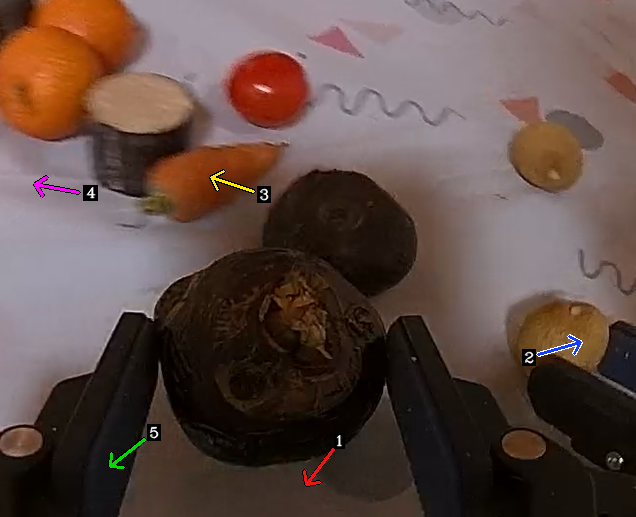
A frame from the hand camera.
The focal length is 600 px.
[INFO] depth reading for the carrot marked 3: 7 inches
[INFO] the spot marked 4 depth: 7 inches
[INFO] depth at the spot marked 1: 5 inches
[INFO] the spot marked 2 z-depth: 6 inches
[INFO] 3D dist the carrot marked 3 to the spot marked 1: 4 inches
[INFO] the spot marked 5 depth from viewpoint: 3 inches
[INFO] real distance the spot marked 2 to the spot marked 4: 7 inches
